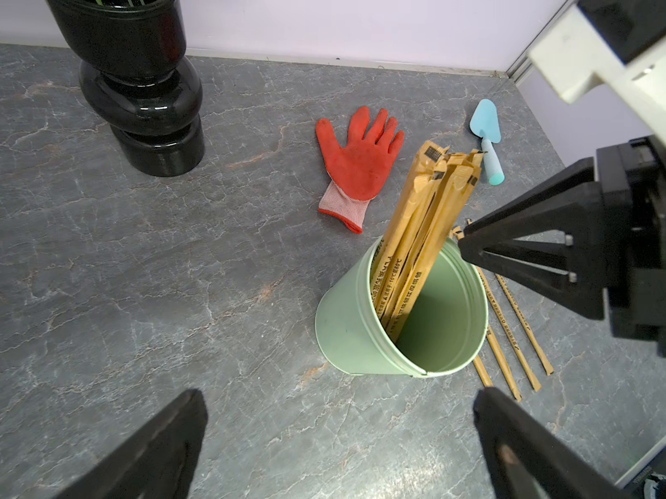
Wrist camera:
* **the point at 145,453 observed depth (millimetres):** 68
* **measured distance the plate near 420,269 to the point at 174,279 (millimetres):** plate not visible
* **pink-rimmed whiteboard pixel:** not in the image
* **the red glove distance from viewpoint (millimetres):** 429
